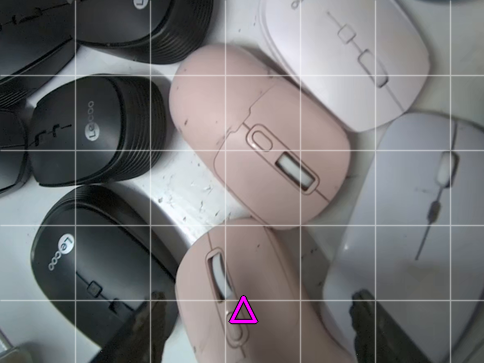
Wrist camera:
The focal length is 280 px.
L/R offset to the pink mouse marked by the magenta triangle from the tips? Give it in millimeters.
left 7 mm
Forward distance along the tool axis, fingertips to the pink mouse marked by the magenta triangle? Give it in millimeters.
about 12 mm
